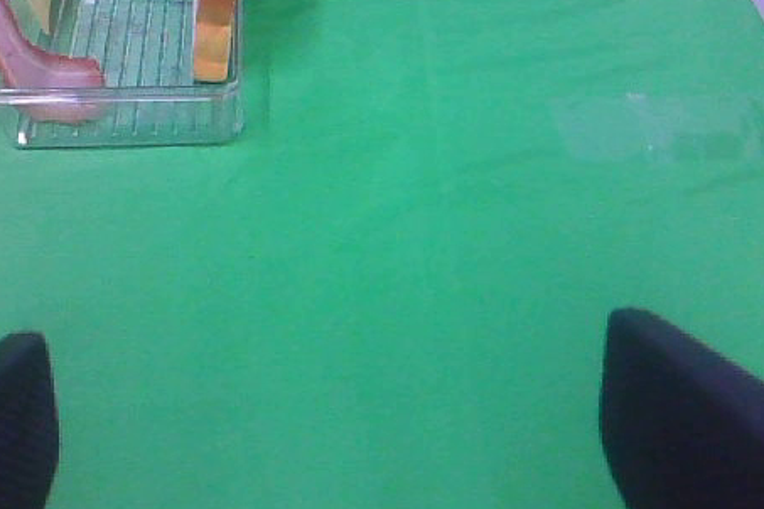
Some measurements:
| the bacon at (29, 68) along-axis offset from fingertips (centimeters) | 34.1 |
